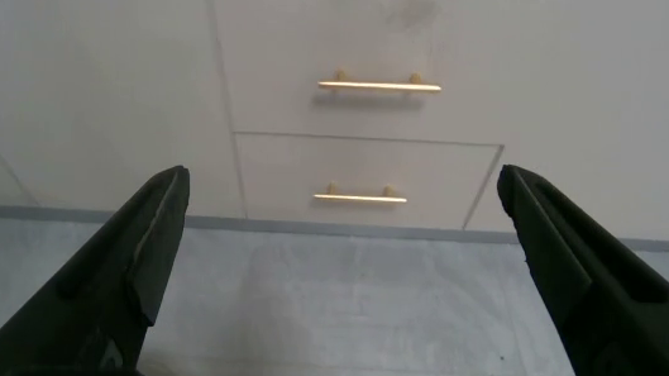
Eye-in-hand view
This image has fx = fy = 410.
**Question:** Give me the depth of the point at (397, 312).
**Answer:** 70.7 centimeters

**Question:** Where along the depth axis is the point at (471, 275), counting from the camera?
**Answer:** 75.7 centimeters

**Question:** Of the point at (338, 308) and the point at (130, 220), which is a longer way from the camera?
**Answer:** the point at (338, 308)

